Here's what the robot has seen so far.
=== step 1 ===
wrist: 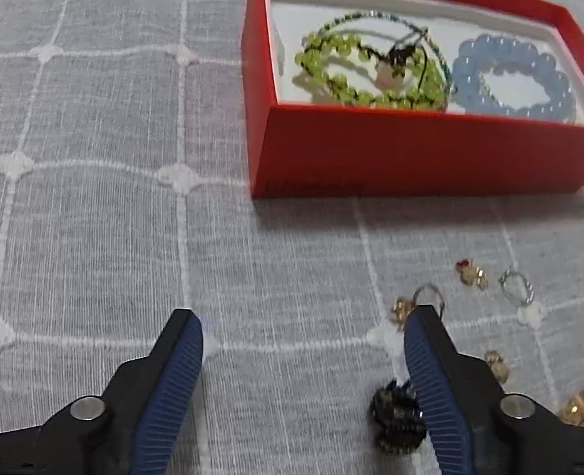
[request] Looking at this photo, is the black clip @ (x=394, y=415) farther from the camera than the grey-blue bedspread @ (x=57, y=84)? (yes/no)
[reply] no
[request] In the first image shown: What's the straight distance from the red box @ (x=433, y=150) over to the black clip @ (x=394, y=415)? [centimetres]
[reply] The distance is about 9.3 centimetres.
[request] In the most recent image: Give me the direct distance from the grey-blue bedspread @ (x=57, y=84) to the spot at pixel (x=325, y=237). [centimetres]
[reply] Approximately 13.7 centimetres.
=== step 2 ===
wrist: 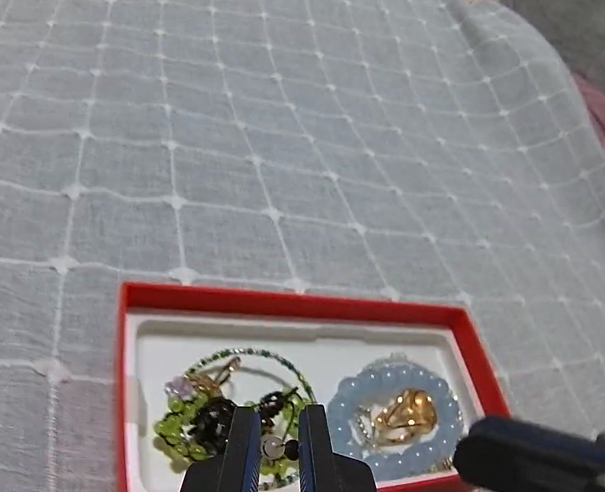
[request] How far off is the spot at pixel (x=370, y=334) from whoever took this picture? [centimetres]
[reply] Depth: 21.6 centimetres.
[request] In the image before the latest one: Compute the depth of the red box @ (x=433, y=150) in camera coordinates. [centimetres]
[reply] Approximately 15.7 centimetres.
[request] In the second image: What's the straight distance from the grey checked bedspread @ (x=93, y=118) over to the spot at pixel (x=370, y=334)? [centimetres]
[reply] Approximately 28.0 centimetres.
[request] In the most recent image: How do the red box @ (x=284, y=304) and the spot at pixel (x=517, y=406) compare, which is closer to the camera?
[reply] It's the red box @ (x=284, y=304).
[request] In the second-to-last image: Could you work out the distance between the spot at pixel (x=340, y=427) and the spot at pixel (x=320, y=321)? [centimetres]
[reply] I get 3.7 centimetres.
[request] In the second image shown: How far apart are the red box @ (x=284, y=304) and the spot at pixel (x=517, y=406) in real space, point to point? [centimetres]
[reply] Approximately 18.7 centimetres.
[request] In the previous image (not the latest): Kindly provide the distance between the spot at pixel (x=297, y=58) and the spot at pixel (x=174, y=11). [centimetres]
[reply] I get 10.0 centimetres.
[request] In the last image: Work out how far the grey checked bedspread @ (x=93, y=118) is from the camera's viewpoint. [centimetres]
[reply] It's 34.2 centimetres away.
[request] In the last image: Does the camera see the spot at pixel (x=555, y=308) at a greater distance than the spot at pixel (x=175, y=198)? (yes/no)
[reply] yes
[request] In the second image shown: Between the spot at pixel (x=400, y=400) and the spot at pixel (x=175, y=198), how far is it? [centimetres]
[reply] Just about 19.8 centimetres.
